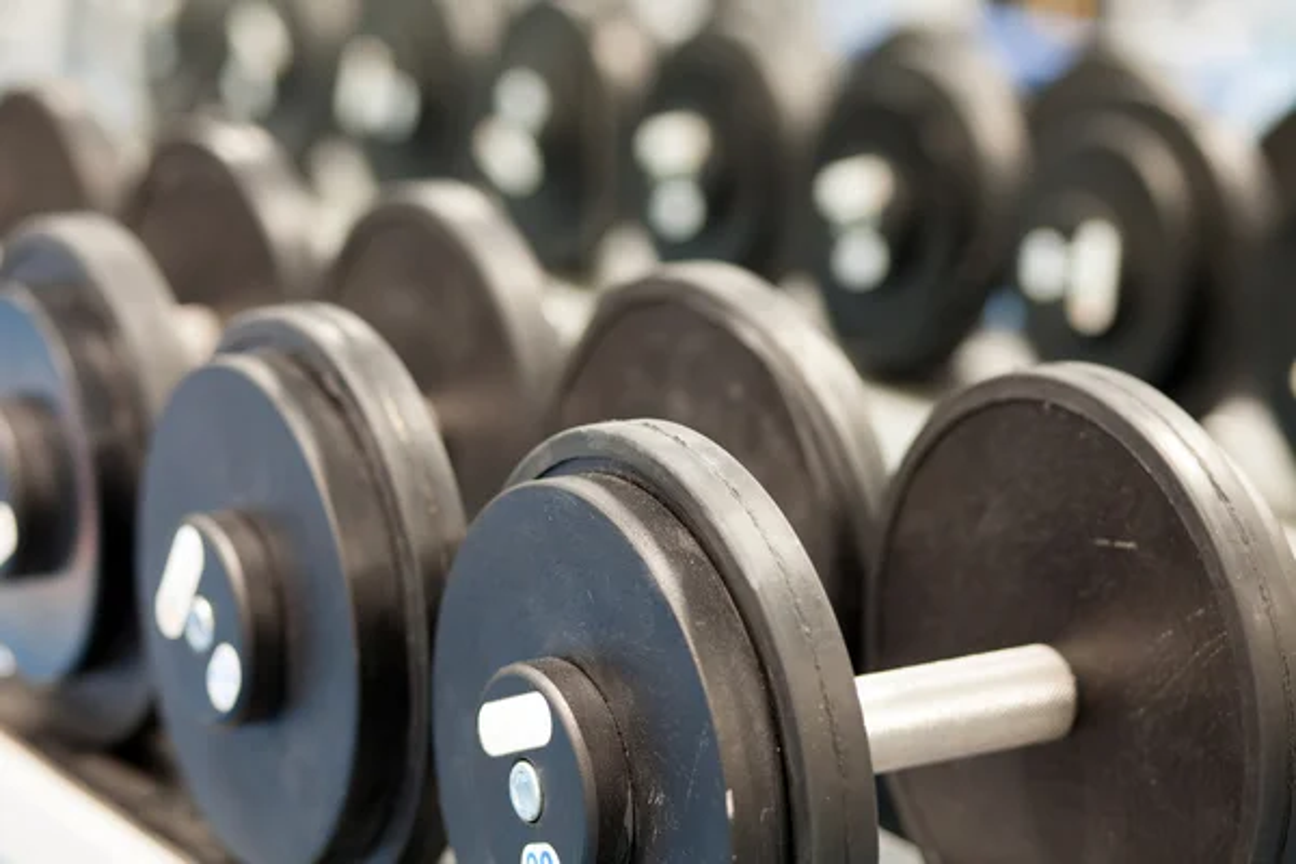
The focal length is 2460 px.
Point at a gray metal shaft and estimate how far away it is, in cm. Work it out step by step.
Position in the image: (966, 707)
Endpoints: (865, 724), (1074, 687)
Apparent size = sqrt((1074 - 865)**2 + (724 - 687)**2) = 212 px
Actual size ~ 6.3 cm
Distance from the camera = focal length * actual size / apparent size = 2460 * 6.3 / 212 = 73.1 cm
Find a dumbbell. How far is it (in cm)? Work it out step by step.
Position in the image: (476, 422)
Endpoints: (217, 830), (456, 189)
Apparent size = sqrt((456 - 217)**2 + (830 - 189)**2) = 684 px
Actual size ~ 25.9 cm
Distance from the camera = focal length * actual size / apparent size = 2460 * 25.9 / 684 = 93.1 cm
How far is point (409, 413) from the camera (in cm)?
78.0
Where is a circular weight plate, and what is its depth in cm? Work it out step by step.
Position in the image: (741, 402)
Endpoints: (616, 290), (875, 515)
Apparent size = sqrt((875 - 616)**2 + (515 - 290)**2) = 343 px
Actual size ~ 12.0 cm
Distance from the camera = focal length * actual size / apparent size = 2460 * 12.0 / 343 = 86.1 cm
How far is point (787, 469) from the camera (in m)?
0.850
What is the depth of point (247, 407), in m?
0.789
